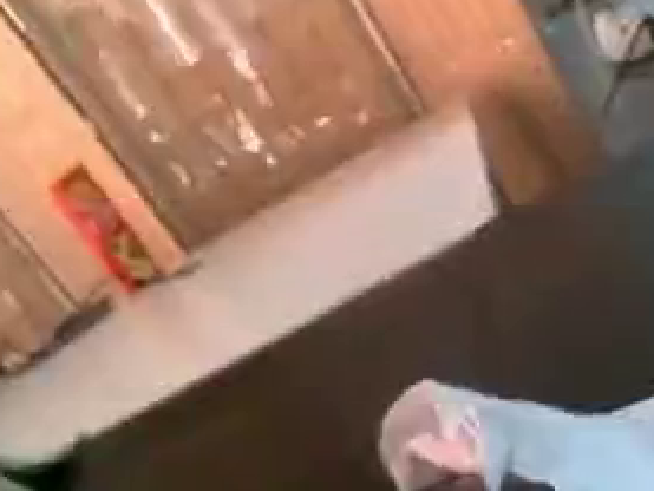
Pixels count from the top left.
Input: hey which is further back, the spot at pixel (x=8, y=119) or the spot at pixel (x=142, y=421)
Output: the spot at pixel (x=8, y=119)
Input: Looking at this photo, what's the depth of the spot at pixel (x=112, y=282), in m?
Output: 1.46 meters
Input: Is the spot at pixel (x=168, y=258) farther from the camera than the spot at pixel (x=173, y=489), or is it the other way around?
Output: the spot at pixel (x=168, y=258)
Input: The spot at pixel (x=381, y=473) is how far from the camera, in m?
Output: 0.42 meters
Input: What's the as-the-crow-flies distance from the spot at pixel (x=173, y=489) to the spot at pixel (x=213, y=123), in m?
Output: 0.95 meters
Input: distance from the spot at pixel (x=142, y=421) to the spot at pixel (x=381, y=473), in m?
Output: 0.37 meters
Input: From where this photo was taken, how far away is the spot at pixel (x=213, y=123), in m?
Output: 1.44 meters
